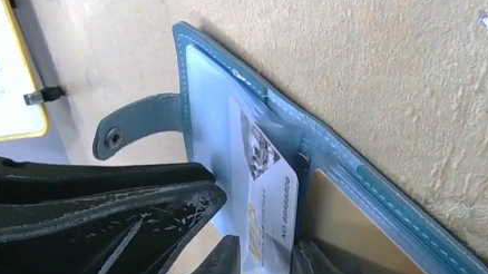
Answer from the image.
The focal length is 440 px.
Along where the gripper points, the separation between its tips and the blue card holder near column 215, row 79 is 52 mm.
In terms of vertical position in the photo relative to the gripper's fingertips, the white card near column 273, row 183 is further up.
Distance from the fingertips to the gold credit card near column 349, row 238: 31 mm.
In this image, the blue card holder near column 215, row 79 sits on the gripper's left.
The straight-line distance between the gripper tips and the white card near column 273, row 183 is 21 mm.
